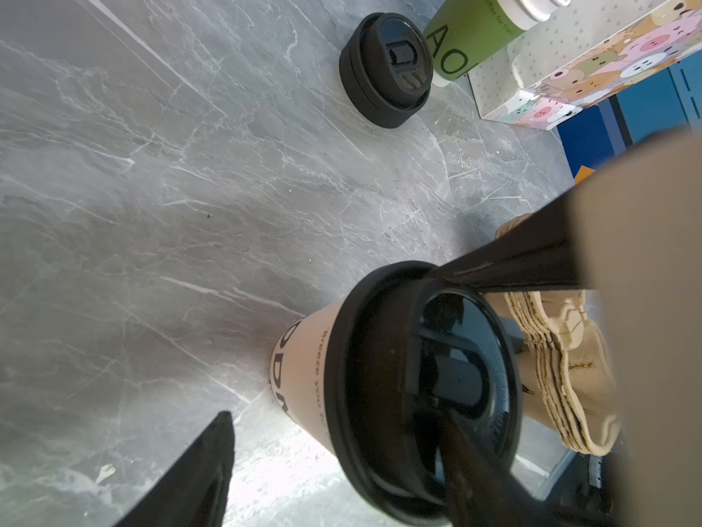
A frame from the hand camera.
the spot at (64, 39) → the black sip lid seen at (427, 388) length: 25.3 cm
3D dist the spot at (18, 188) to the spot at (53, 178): 1.4 cm
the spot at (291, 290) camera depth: 20.9 cm
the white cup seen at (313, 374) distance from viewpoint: 12.1 cm
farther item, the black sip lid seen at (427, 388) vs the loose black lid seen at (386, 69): the loose black lid
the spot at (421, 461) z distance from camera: 9.2 cm
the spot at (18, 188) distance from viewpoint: 13.7 cm
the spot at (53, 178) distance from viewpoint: 14.5 cm
